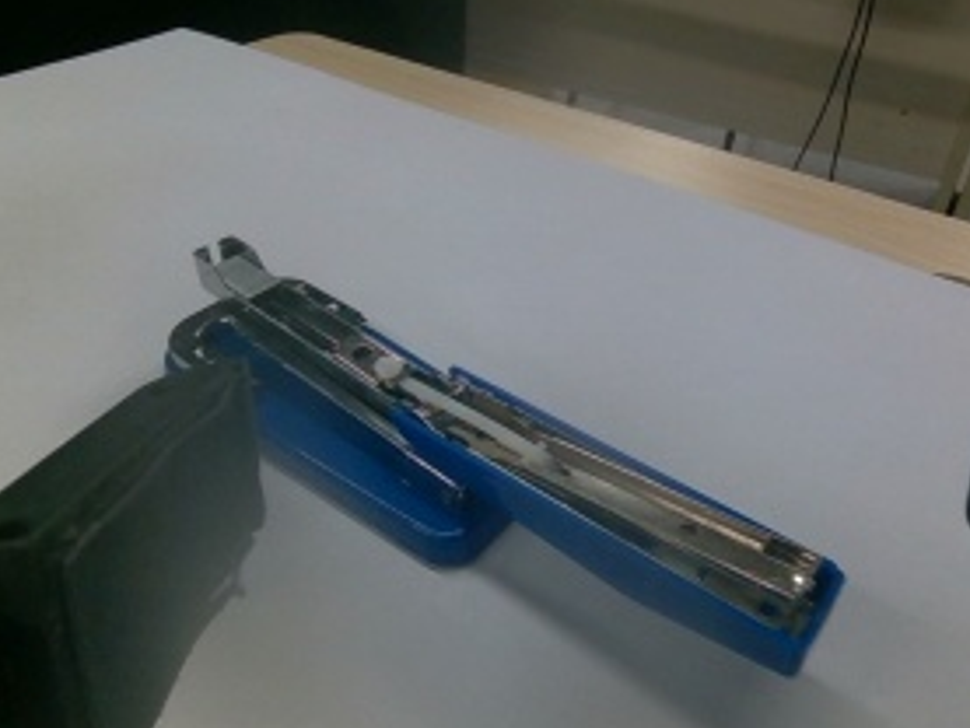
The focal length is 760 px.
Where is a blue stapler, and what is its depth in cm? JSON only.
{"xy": [428, 449], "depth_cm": 19.8}
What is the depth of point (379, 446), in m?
0.21
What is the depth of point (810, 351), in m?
0.27
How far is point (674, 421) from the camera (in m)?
0.24
